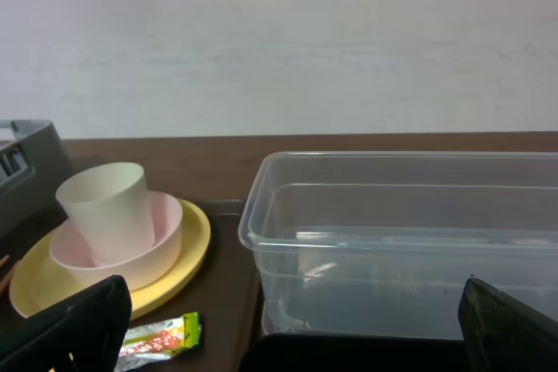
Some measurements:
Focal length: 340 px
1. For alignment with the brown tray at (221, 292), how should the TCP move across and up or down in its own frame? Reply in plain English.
Move the gripper 6.4 cm left and 14.6 cm down.
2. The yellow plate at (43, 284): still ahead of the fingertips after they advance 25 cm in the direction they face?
no
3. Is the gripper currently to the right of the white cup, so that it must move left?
yes
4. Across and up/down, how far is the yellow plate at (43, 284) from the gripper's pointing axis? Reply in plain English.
Shift 23.5 cm left and 14.6 cm down.
